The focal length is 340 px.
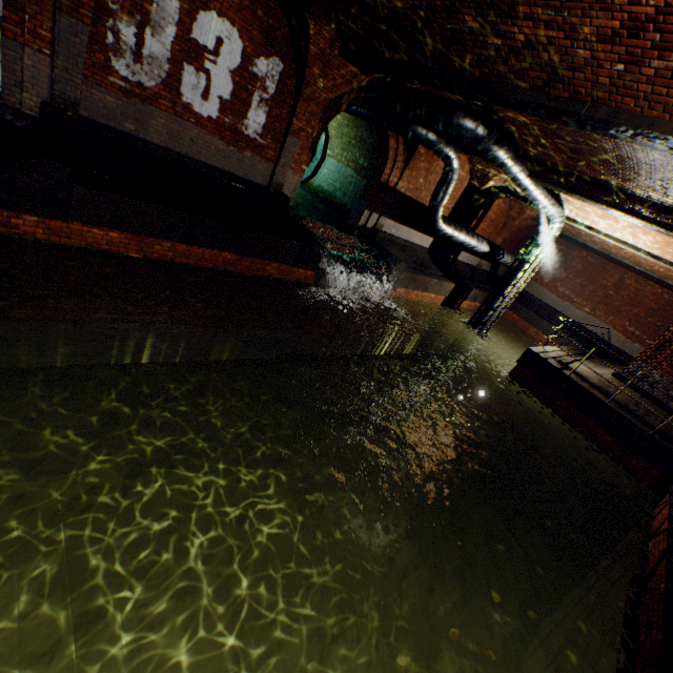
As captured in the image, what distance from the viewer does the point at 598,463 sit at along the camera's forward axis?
412 inches

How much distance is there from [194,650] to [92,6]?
11.5m

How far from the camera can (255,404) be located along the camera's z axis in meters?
10.6

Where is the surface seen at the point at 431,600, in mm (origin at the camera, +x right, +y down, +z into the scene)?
(2269, 6306, 8023)

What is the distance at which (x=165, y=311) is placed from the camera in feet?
27.6

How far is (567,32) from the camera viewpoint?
152 inches

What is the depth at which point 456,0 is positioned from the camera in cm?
448

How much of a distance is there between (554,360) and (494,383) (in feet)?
32.8

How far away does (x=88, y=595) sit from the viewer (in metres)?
5.58

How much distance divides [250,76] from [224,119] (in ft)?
3.87

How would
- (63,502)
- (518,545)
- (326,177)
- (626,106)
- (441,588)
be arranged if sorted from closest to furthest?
(626,106)
(63,502)
(441,588)
(518,545)
(326,177)

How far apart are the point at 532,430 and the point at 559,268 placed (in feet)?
48.1

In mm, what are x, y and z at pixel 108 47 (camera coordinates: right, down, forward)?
(-4498, -5703, 6648)

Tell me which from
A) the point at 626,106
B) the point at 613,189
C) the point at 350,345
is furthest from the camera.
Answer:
the point at 350,345

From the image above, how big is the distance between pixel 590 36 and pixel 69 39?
27.4 ft

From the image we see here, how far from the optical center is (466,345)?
1559 cm

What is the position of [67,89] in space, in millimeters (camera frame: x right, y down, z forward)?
(-5243, -4812, 6566)

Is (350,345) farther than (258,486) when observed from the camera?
Yes

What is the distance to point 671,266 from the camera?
11.1 metres

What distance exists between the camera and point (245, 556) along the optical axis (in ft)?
24.0

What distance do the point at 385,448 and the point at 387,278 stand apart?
20.6ft

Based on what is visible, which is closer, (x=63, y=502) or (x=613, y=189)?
(x=63, y=502)
